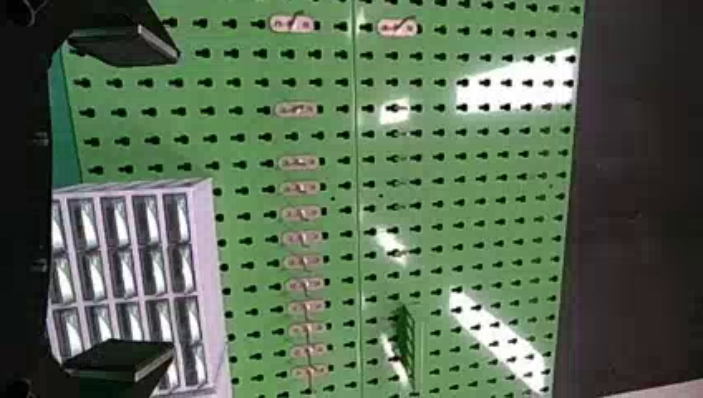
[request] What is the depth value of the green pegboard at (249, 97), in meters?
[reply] ~0.654 meters.
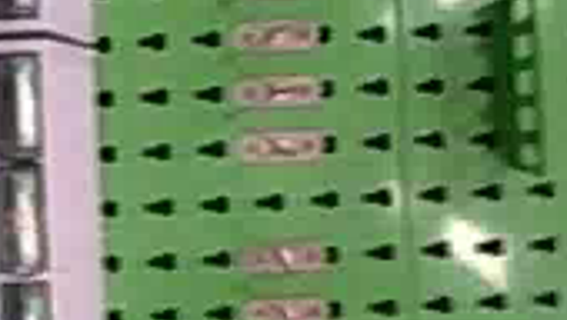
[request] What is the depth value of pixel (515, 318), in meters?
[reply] ~0.681 meters.
